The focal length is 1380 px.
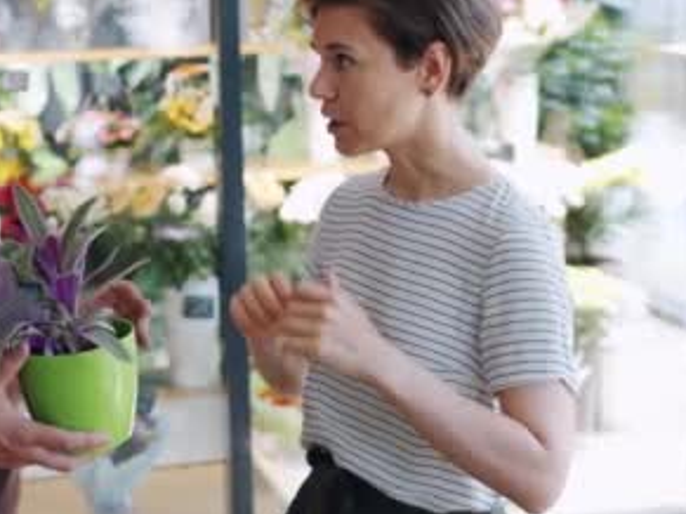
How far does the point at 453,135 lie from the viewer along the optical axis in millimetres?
1718

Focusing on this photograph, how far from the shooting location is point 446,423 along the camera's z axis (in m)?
1.51

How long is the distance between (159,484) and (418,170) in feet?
6.75

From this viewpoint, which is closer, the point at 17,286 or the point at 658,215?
the point at 17,286

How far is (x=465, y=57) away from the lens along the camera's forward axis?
170 centimetres

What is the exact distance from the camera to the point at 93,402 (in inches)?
57.2

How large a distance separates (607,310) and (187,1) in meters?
1.42

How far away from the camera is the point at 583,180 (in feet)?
12.5

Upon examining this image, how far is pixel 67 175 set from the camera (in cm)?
348

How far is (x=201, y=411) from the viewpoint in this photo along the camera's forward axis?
3582 millimetres

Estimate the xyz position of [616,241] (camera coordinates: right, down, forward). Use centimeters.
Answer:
(74, -4, 385)

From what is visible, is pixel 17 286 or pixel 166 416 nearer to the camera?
pixel 17 286

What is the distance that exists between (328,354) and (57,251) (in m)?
0.31

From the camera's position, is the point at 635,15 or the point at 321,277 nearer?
the point at 321,277

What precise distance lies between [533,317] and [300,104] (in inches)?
82.1

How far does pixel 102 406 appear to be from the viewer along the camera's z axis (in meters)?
1.46

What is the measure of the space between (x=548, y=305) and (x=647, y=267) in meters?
2.39

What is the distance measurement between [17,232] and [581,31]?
5.26 feet

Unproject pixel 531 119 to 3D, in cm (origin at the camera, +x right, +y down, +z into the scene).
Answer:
(50, -37, 375)

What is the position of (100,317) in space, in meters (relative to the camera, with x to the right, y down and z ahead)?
(-0.27, 0.07, 1.51)

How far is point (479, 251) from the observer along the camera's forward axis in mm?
1616
